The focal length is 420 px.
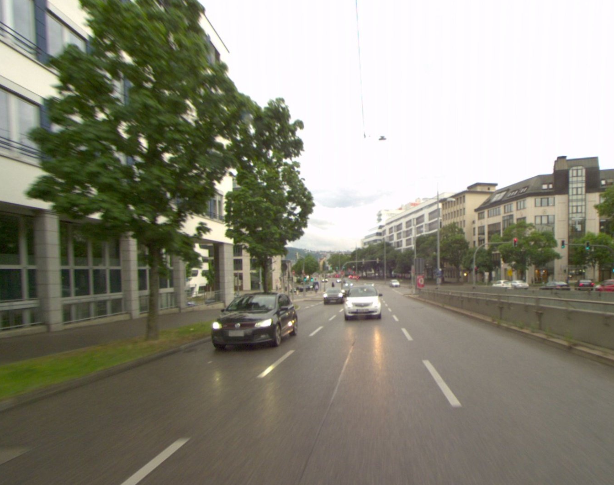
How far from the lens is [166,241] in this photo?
11802 millimetres

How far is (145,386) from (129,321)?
1411cm

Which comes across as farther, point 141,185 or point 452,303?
point 452,303

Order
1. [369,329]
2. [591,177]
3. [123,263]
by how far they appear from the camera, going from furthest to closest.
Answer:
1. [591,177]
2. [123,263]
3. [369,329]

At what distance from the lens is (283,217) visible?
22.5 meters

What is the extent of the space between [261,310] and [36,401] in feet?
23.9

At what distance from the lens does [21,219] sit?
1816 cm

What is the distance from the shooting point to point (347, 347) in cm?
1085

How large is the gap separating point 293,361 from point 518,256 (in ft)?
242

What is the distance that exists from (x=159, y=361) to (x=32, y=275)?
1102 cm

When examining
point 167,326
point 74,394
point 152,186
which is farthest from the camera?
point 167,326

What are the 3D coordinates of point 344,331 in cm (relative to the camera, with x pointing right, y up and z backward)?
(143, -321, -1468)

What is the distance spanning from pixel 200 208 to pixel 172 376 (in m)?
5.77

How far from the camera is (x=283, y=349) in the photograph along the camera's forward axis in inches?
436

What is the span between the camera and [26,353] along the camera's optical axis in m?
12.1

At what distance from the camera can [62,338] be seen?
15071 mm

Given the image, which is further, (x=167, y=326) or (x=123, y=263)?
(x=123, y=263)

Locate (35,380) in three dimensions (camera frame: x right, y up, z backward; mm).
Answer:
(-4796, -2558, -8316)

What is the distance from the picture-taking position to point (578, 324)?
8.15 meters

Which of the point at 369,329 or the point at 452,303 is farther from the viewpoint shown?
the point at 452,303

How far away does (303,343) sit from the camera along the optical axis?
40.3 ft

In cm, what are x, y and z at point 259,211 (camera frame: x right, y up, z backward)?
(-238, 160, -2433)

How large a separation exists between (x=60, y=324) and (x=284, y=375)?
12.1 m
